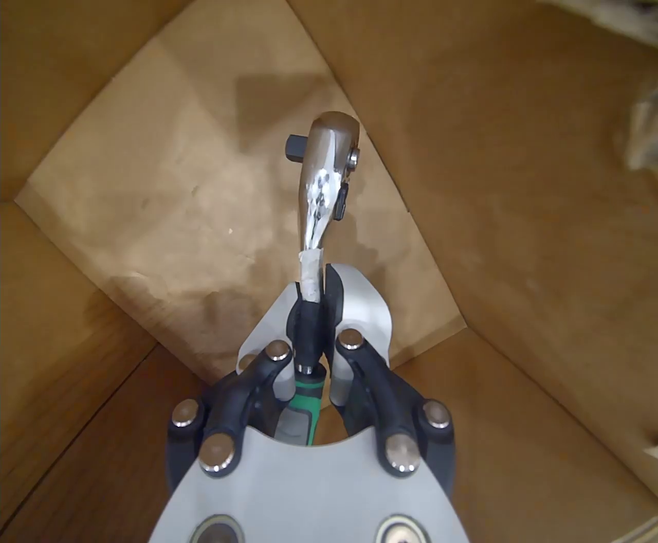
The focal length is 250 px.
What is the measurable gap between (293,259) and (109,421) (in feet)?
0.486

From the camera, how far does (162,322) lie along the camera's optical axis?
0.193m

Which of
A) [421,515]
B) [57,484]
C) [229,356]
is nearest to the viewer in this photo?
[421,515]

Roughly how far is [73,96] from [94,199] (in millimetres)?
62

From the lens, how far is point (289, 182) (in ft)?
0.541

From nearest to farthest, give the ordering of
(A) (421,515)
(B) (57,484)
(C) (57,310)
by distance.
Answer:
(A) (421,515) < (B) (57,484) < (C) (57,310)

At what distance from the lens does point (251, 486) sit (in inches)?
2.37

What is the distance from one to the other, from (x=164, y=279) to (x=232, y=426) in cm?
15.1

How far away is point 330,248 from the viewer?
0.185 meters

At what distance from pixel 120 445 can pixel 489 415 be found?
227 mm

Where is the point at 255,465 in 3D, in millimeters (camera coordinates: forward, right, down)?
(63, -17, 48)

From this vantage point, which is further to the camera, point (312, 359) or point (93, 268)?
point (93, 268)

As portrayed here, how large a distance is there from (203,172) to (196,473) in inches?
6.22

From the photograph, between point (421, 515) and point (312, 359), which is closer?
point (421, 515)

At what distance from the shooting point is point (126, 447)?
0.470 feet

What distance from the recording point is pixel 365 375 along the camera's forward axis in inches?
3.04

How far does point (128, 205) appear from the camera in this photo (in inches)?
6.34

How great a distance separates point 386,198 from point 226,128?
0.114 m

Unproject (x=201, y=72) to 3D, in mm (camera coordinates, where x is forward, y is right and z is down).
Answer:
(137, -71, -121)

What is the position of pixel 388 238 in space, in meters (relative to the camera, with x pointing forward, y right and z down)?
(0.184, 0.049, -0.028)

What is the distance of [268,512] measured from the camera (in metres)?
0.057

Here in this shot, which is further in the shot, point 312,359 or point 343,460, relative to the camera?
point 312,359

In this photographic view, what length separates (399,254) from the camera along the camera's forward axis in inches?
7.47
